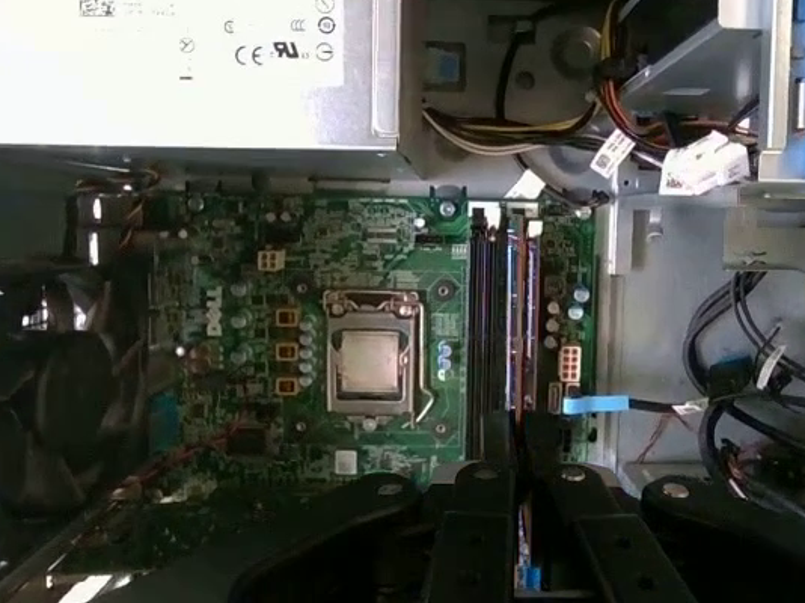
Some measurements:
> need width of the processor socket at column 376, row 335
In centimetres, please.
4.9 centimeters
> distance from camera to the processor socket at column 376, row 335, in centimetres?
31.3 centimeters
